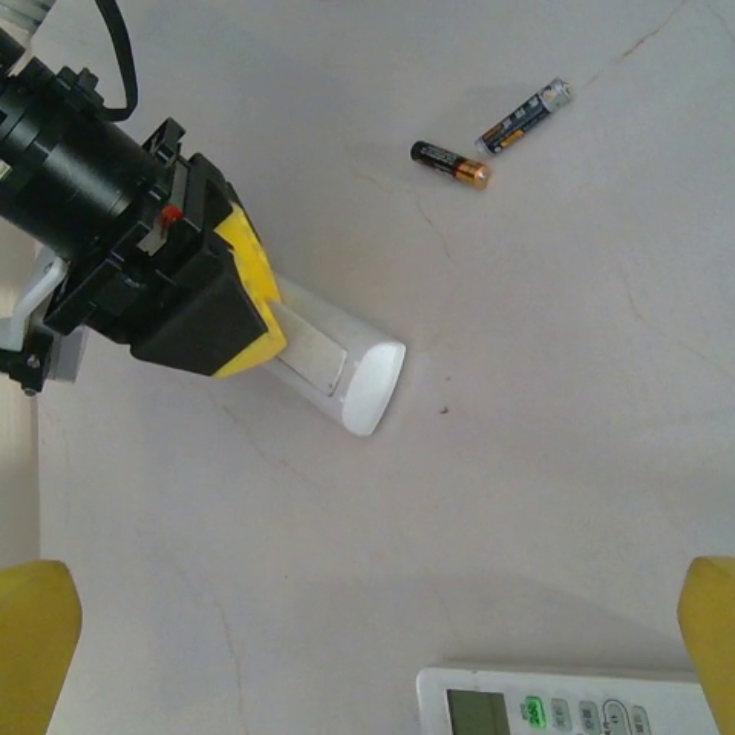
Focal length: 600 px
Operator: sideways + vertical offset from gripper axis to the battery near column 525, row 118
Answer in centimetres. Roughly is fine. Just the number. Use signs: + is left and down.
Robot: (-6, -6)
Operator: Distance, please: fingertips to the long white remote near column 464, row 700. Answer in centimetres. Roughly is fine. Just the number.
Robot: 18
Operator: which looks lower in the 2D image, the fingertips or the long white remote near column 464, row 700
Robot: the long white remote near column 464, row 700
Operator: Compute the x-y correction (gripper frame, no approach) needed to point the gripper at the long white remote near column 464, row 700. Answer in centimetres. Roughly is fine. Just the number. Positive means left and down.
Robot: (-4, 15)
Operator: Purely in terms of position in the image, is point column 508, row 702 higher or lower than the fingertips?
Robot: lower
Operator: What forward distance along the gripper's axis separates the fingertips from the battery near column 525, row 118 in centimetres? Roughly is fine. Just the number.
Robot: 20
